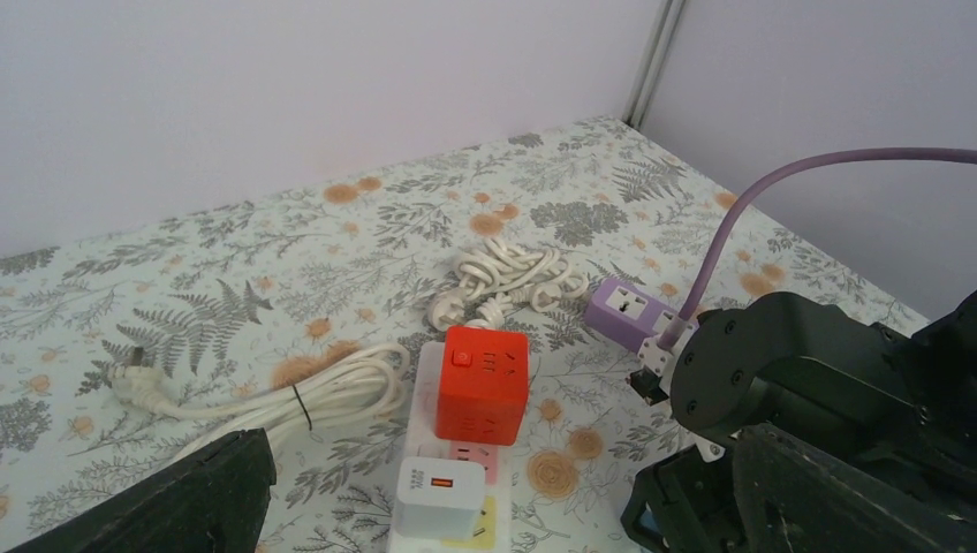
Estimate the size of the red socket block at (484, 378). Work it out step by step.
Actual size: about 8.0 cm
Edge pixels: (477, 442), (491, 330)
Size in pixels = sqrt((491 - 477)^2 + (442 - 330)^2) = 113 px
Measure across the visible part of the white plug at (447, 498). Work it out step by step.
Actual size: about 4.9 cm
Edge pixels: (397, 496), (483, 501)
Size in pixels = sqrt((483 - 397)^2 + (501 - 496)^2) = 86 px
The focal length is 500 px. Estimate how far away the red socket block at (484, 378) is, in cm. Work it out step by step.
Distance from the camera = focal length * actual size / size in pixels = 500 * 8.0 / 113 = 35.4 cm
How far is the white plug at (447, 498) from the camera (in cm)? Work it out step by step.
Distance from the camera = focal length * actual size / size in pixels = 500 * 4.9 / 86 = 28.5 cm
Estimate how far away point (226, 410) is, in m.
0.35
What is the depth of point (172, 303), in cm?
45.5
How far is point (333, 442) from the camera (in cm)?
38.0
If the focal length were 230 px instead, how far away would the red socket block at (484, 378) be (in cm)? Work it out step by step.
Distance from the camera = focal length * actual size / size in pixels = 230 * 8.0 / 113 = 16.3 cm
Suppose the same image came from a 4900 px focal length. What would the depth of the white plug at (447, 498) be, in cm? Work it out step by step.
Distance from the camera = focal length * actual size / size in pixels = 4900 * 4.9 / 86 = 279.2 cm
